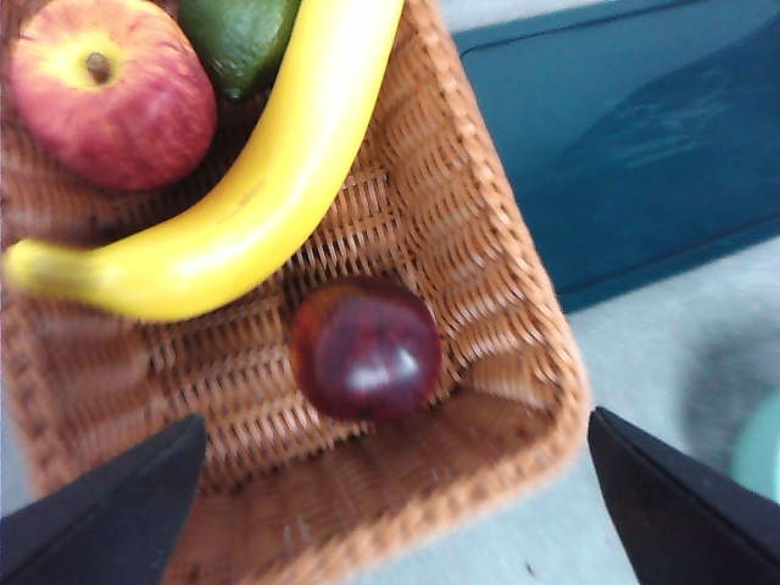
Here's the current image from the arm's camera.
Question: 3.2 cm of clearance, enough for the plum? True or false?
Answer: False

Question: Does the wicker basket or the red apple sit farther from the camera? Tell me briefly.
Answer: The wicker basket is further.

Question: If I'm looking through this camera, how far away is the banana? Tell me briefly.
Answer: Estimated at 22.1 cm.

